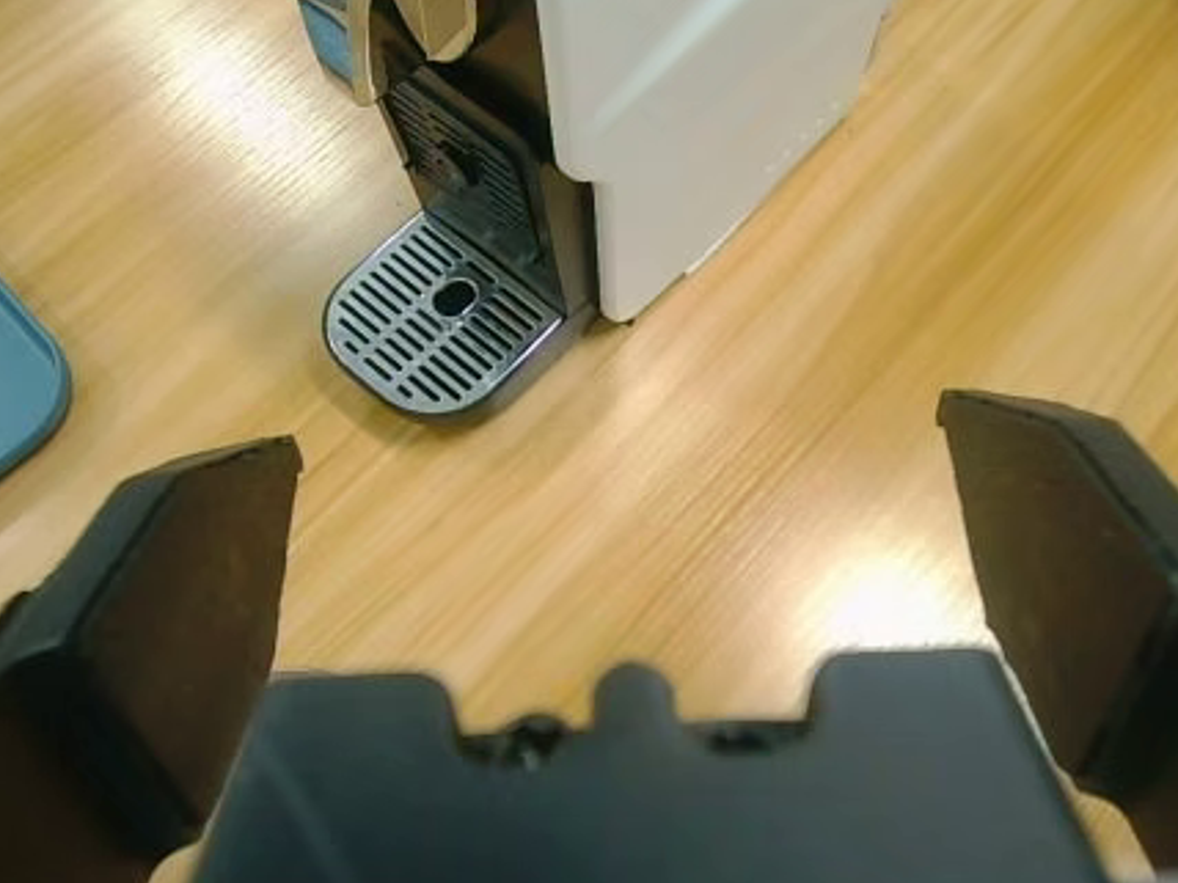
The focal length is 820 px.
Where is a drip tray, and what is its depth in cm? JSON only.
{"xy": [433, 323], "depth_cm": 33.5}
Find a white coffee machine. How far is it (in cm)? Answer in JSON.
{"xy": [604, 1], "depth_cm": 20.8}
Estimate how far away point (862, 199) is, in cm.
38.5
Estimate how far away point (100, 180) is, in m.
0.391
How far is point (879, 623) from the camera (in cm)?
31.8
